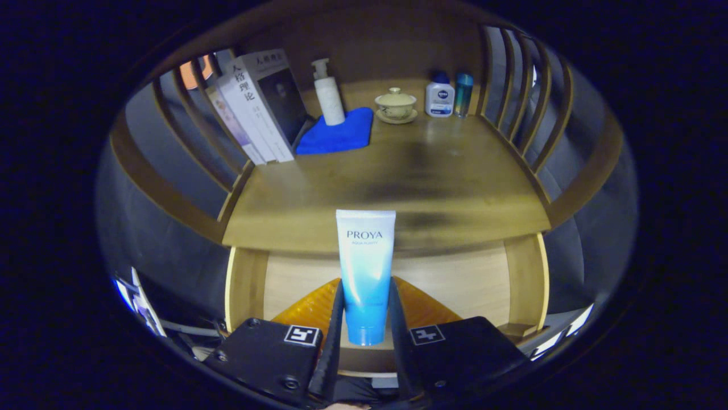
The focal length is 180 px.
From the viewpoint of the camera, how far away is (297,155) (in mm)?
318

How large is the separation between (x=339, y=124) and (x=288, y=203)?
0.211 meters

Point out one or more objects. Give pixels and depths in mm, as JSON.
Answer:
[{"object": "open drawer", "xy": [455, 279], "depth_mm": 263}, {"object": "countertop stand leaning books", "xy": [259, 105], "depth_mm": 190}, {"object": "white-to-blue cosmetic tube", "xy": [365, 267], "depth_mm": 117}, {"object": "white pump bottle", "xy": [329, 94], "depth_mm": 280}, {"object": "saucer", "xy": [401, 121], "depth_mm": 323}, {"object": "small white bottle", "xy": [439, 97], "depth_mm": 289}]

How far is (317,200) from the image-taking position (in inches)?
9.90

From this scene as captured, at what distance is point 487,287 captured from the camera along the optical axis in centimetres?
24.1

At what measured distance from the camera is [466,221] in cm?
20.4

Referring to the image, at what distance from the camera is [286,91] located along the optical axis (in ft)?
0.813

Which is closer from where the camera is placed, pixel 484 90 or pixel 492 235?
pixel 492 235

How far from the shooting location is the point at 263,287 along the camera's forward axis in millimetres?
281

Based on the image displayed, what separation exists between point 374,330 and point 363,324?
1.2 centimetres

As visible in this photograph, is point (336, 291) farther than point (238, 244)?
No

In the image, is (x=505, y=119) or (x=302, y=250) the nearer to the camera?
(x=302, y=250)

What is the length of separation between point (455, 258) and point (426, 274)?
0.201 feet

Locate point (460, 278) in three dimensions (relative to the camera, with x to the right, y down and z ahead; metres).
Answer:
(0.156, 0.138, 0.263)

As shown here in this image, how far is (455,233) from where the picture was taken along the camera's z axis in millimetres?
197

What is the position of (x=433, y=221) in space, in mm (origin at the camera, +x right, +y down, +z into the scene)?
(77, 19, 211)

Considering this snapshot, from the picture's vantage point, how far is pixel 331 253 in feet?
0.677

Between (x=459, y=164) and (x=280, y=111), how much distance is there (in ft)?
1.034
